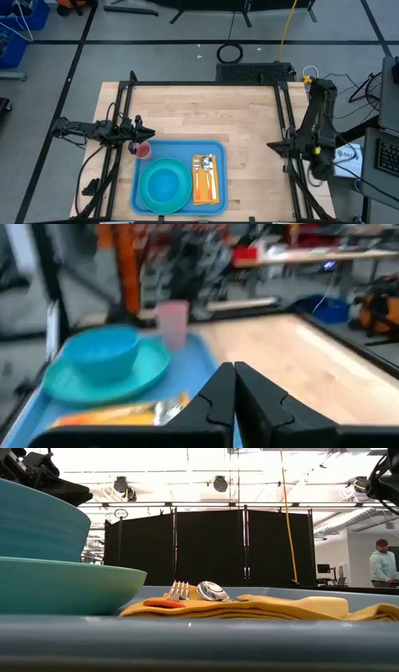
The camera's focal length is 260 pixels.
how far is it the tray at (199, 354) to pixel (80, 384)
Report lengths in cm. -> The segment joining the tray at (199, 354) and pixel (80, 384) has a length of 27.5 centimeters.
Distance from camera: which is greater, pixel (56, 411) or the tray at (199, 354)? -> Of pixel (56, 411) and the tray at (199, 354), the more remote from the camera is the tray at (199, 354).
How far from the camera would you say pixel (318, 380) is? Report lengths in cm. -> The camera is separated from pixel (318, 380) by 52.3 centimeters.
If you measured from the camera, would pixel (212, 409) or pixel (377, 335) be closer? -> Looking at pixel (212, 409) and pixel (377, 335), the camera sits closer to pixel (212, 409).
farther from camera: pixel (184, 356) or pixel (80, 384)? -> Given pixel (184, 356) and pixel (80, 384), the farther one from the lens is pixel (184, 356).
